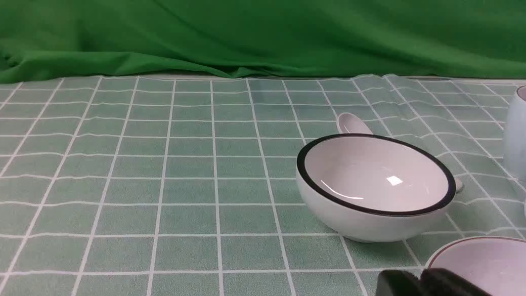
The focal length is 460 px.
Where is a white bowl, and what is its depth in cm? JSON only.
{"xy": [375, 187], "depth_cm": 36.6}
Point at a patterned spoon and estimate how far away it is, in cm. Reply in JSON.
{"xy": [351, 123], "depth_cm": 48.6}
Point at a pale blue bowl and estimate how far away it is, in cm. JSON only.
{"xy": [503, 268], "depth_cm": 29.8}
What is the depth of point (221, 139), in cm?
47.4
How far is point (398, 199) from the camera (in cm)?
35.2
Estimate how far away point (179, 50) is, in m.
0.606
